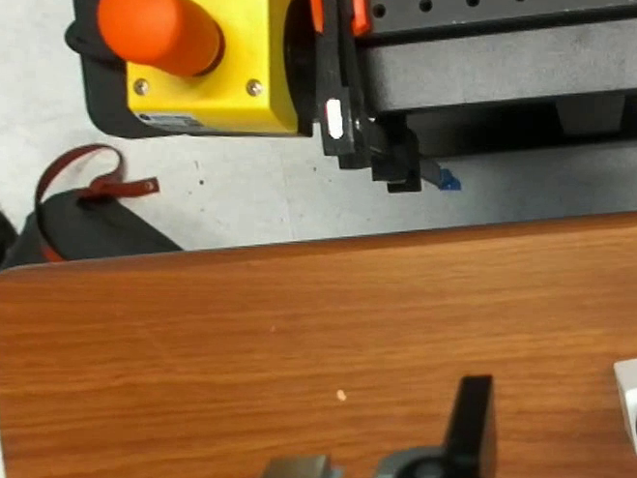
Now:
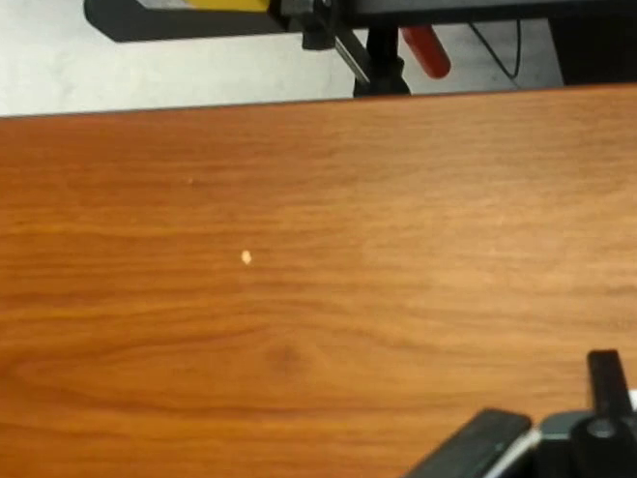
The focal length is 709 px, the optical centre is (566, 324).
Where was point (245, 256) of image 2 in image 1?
[340, 395]
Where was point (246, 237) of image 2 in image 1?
[337, 378]
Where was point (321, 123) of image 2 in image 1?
[378, 265]
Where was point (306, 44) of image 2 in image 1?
[344, 165]
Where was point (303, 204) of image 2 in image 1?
[383, 345]
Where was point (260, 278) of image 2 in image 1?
[357, 413]
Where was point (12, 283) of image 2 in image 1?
[126, 431]
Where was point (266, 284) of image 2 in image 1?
[364, 417]
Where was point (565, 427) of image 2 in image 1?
on the gripper
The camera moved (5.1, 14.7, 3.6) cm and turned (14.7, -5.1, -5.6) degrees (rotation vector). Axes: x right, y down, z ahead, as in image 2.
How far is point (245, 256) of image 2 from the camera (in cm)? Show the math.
Match in image 1: (340, 395)
Lens distortion: small
Without the rotation = (340, 395) rotated by (-14.7, 5.1, 5.6) degrees = (382, 563)
Parallax in y = 563 − 256 = 307 px
Pixels from centre = 563 − 324 = 239 px
Depth = (focal length × move down − pixels from centre × move ahead) / parallax = (709 × 14.7 − 239 × 3.6) / 307 = (10422.3 − 860.4) / 307 = 9561.9 / 307 = 31.1 cm
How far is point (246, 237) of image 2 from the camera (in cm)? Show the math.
Match in image 1: (337, 378)
Lens distortion: small
Without the rotation = (337, 378) rotated by (-14.7, 5.1, 5.6) degrees = (382, 544)
Parallax in y = 544 − 237 = 307 px
Pixels from centre = 544 − 324 = 220 px
Depth = (focal length × move down − pixels from centre × move ahead) / parallax = (709 × 14.7 − 220 × 3.6) / 307 = (10422.3 − 792) / 307 = 9630.3 / 307 = 31.4 cm
